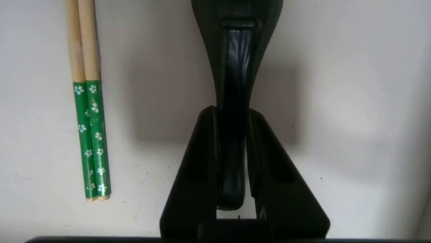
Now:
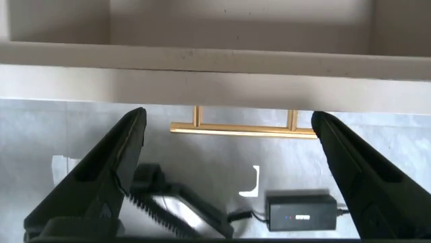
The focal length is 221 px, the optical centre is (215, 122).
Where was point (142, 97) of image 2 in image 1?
moved
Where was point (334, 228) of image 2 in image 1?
out of view
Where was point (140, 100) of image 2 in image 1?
moved
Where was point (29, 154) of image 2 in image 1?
out of view
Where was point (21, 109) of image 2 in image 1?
out of view
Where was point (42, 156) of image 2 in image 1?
out of view
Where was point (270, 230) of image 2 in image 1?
out of view
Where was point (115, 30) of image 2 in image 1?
out of view
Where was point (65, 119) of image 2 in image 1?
out of view
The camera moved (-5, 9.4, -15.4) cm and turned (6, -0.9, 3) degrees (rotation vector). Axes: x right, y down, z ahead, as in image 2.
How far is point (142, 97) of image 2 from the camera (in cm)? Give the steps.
Same point in image 1: it moved, so can't triangulate
Depth by eye ≈ 11.9 cm
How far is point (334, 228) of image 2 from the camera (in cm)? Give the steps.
Same point in image 1: out of view, so can't triangulate
Depth by eye ≈ 71.9 cm
